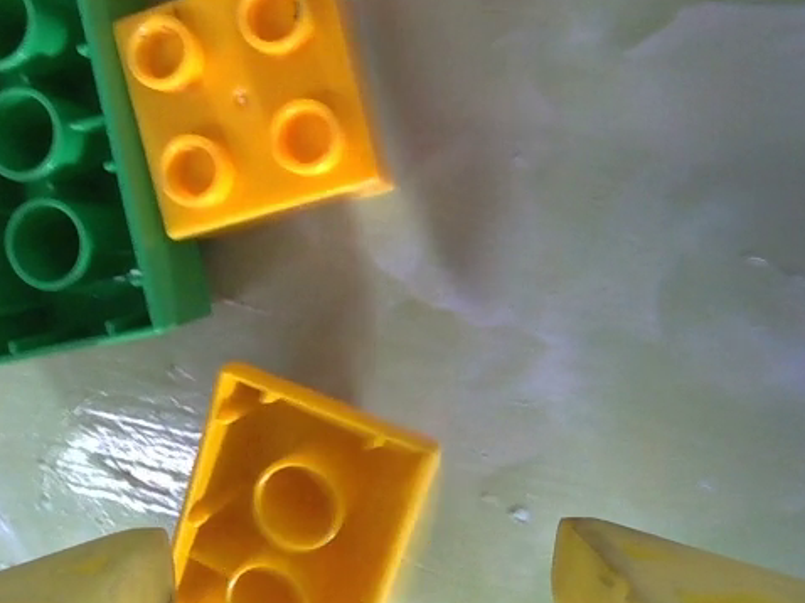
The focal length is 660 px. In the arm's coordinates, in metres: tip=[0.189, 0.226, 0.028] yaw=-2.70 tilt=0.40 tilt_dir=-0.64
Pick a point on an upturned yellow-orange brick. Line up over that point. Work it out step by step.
Upturned yellow-orange brick: at (288, 543)
Going straight down, the gripper lands at: (371, 537)
Offset right in the picture ≈ -0.012 m
Offset up in the picture ≈ 0.001 m
Picture right, in the arm's axes = (cos(yaw), sin(yaw)) = (cos(-2.70), sin(-2.70)) = (-0.904, -0.427)
Picture up, in the arm's axes = (-sin(yaw), cos(yaw)) = (0.427, -0.904)
Move = offset right × picture right + offset up × picture up = -0.012 × (-0.904, -0.427) + 0.001 × (0.427, -0.904) = (0.011, 0.004) m
Goal = tip + move = (0.189, 0.226) + (0.011, 0.004) = (0.200, 0.230) m
Distance to move = √(0.011² + 0.004²) = 0.012 m
Lined up to begin with (within 0.02 m)? 0.012 < 0.02, so yes
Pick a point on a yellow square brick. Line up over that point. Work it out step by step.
Yellow square brick: at (250, 96)
Going straight down, the gripper lands at: (371, 537)
Offset right in the picture ≈ -0.014 m
Offset up in the picture ≈ 0.065 m
Picture right, in the arm's axes = (cos(yaw), sin(yaw)) = (cos(-2.70), sin(-2.70)) = (-0.904, -0.427)
Picture up, in the arm's axes = (-sin(yaw), cos(yaw)) = (0.427, -0.904)
Move = offset right × picture right + offset up × picture up = -0.014 × (-0.904, -0.427) + 0.065 × (0.427, -0.904) = (0.040, -0.053) m
Goal = tip + move = (0.189, 0.226) + (0.040, -0.053) = (0.229, 0.173) m
Distance to move = √(0.040² + (-0.053)²) = 0.066 m
Lined up to begin with (within 0.02 m)? 0.066 ≥ 0.02, so no
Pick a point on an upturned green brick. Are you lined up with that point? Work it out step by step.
Upturned green brick: at (27, 147)
Going straight down, the gripper lands at: (371, 537)
Offset right in the picture ≈ -0.049 m
Offset up in the picture ≈ 0.061 m
Picture right, in the arm's axes = (cos(yaw), sin(yaw)) = (cos(-2.70), sin(-2.70)) = (-0.904, -0.427)
Picture up, in the arm's axes = (-sin(yaw), cos(yaw)) = (0.427, -0.904)
Move = offset right × picture right + offset up × picture up = -0.049 × (-0.904, -0.427) + 0.061 × (0.427, -0.904) = (0.070, -0.034) m
Goal = tip + move = (0.189, 0.226) + (0.070, -0.034) = (0.259, 0.192) m
Distance to move = √(0.070² + (-0.034)²) = 0.078 m
Lined up (within 0.02 m)? 0.078 ≥ 0.02, so no
